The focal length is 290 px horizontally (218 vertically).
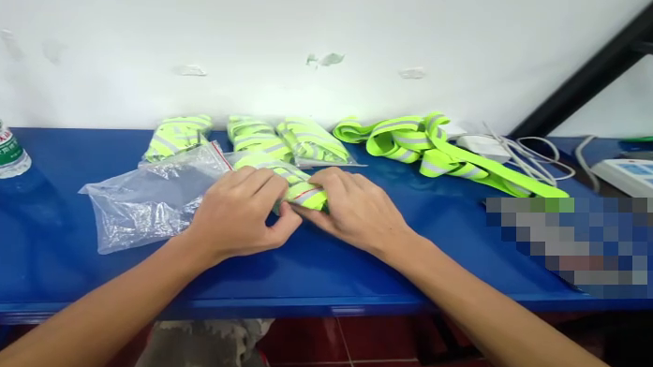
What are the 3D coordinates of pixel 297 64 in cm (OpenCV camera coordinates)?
(-5.6, -29.7, 54.3)

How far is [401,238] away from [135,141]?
19.69 inches

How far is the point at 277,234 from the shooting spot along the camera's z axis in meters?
0.28

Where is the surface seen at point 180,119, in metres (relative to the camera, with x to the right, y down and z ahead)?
(-0.242, -0.143, 0.441)

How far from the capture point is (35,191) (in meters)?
0.36

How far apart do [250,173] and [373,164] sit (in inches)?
13.03

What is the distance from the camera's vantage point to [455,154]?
53.8 centimetres

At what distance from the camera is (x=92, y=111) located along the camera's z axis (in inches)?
16.17

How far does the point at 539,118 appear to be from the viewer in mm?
710

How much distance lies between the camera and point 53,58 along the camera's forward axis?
33.3 centimetres

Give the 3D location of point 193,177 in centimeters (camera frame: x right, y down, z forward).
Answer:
(-16.1, -0.9, 33.2)

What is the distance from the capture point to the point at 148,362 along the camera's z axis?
0.32 metres

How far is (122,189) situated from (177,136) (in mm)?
151

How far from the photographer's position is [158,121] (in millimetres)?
473

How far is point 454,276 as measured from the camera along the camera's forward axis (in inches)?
12.76
